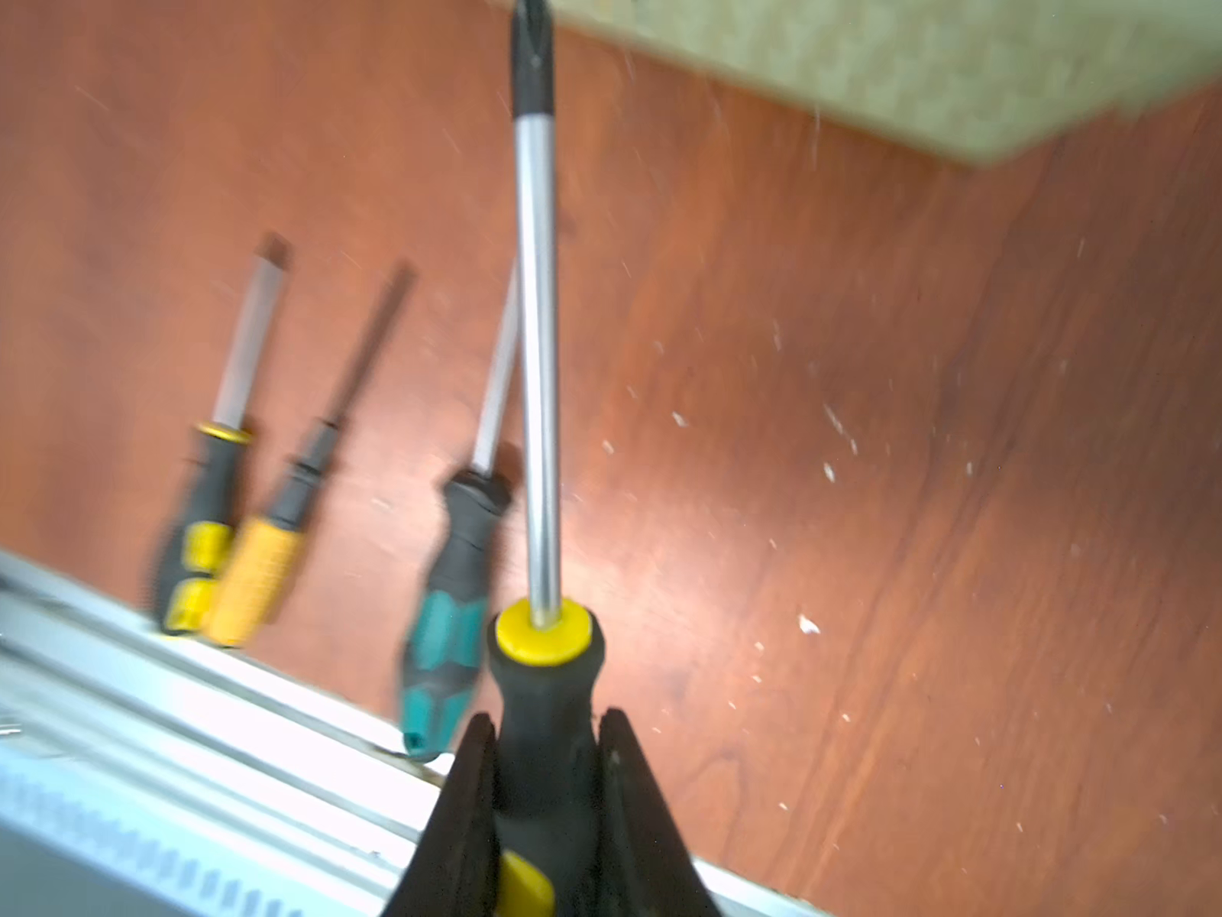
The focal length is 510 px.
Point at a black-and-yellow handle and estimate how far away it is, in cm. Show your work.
Location: (202, 533)
Edge pixels: (170, 633), (230, 429)
Span in the image = √((230 − 170)² + (633 − 429)²) = 213 px
Actual span ≈ 8.3 cm
Distance from the camera = focal length × actual span / span in the image = 510 × 8.3 / 213 = 19.9 cm
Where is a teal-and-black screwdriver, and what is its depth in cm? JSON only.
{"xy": [441, 651], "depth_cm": 19.3}
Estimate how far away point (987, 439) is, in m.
0.185
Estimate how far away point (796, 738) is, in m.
0.209
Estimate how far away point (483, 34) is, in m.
0.189
